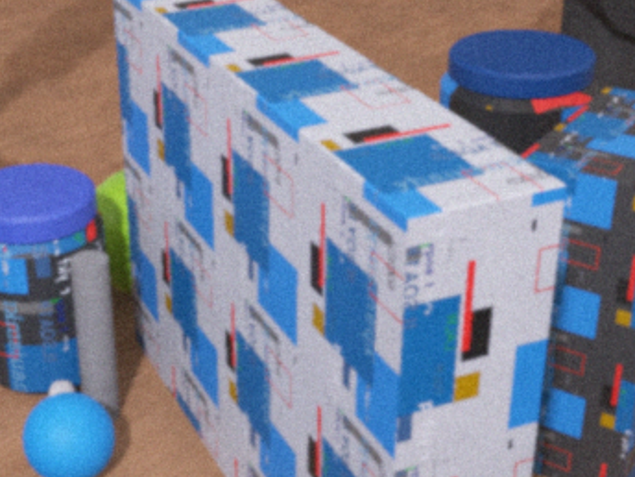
Q1. Taking 36 in as the threshold, is the cylinder located at (95, 330) beyond it from the camera? (Y/N)
A1. N.

Q2. Of the two, point (0, 361) and the box located at (340, 315), which is closest to the camera?
A2. The box located at (340, 315).

Q3. Ranking point (532, 34) and the ball located at (69, 439) by distance from the camera, which comes out farther?
A3. Point (532, 34).

Q4. What is the distance between the camera and point (532, 302)? Give it in inches.
A4. Approximately 15.8 in.

